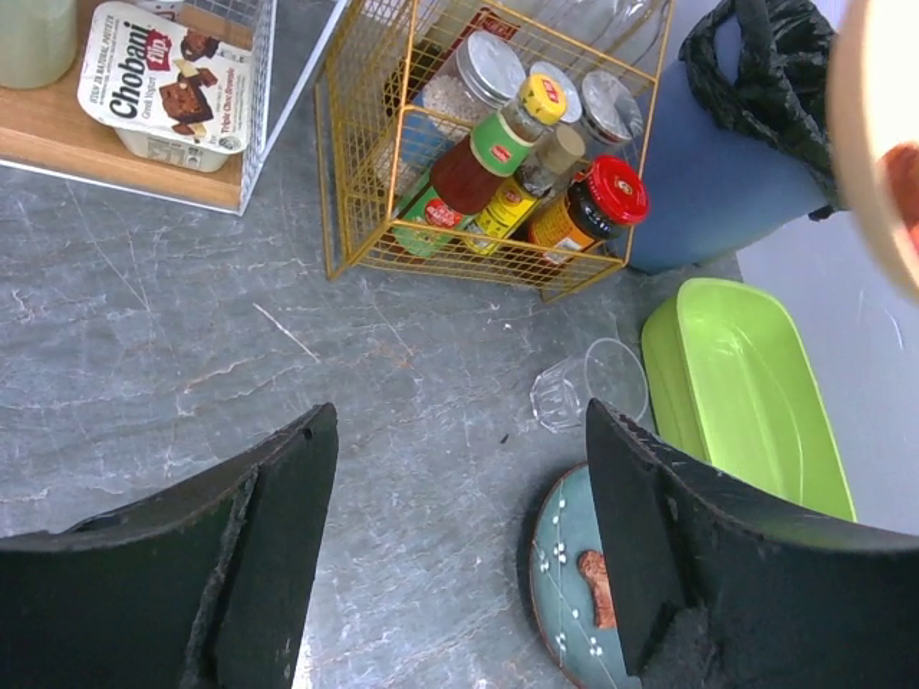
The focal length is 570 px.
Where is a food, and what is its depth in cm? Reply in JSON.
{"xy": [592, 566], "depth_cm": 52.9}
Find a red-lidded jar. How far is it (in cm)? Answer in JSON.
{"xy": [605, 201], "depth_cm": 45.4}
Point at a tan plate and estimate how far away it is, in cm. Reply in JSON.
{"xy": [872, 68], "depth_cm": 22.5}
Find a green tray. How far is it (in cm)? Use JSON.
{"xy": [735, 394], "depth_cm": 78.0}
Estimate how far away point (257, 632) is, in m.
0.092
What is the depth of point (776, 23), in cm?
61.4
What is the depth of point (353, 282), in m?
0.505
